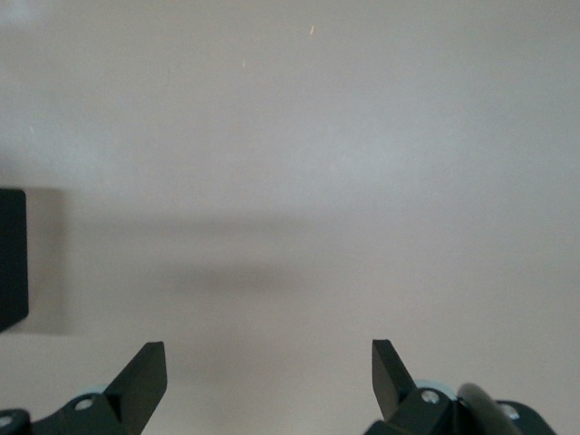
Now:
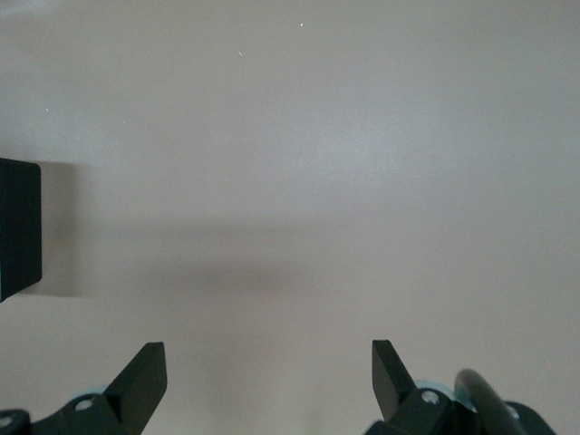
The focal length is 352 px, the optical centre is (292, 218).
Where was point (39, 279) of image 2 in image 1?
[25, 315]
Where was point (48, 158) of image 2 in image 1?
[34, 182]
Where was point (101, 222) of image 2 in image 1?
[92, 251]
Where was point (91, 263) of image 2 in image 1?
[82, 296]
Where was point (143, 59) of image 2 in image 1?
[136, 72]
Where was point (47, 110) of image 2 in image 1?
[32, 129]
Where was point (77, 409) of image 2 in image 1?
on the gripper
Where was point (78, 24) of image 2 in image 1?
[64, 34]
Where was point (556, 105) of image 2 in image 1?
out of view
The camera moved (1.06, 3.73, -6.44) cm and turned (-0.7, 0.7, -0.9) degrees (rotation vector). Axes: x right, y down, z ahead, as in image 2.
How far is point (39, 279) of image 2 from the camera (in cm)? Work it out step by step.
Match in image 1: (25, 315)
Lens distortion: small
Without the rotation = (25, 315) rotated by (0.7, -0.7, 0.9) degrees = (18, 307)
Disparity in y = 307 − 279 = 28 px
Pixels from centre = 307 − 218 = 89 px
Depth = (focal length × move down − pixels from centre × move ahead) / disparity = (352 × 3.73 − 89 × (-6.44)) / 28 = (1312.96 − (-573.16)) / 28 = 1886.12 / 28 = 67.4 cm
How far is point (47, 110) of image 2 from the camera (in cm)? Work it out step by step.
Match in image 1: (32, 129)
Lens distortion: small
Without the rotation = (32, 129) rotated by (0.7, -0.7, 0.9) degrees = (26, 119)
Disparity in x = 26 − 47 = -21 px
Pixels from centre = 26 − 292 = -266 px
Depth = (focal length × move right − pixels from centre × move ahead) / disparity = (352 × 1.06 − (-266) × (-6.44)) / (-21) = (373.12 − 1713.04) / (-21) = -1339.92 / (-21) = 63.8 cm
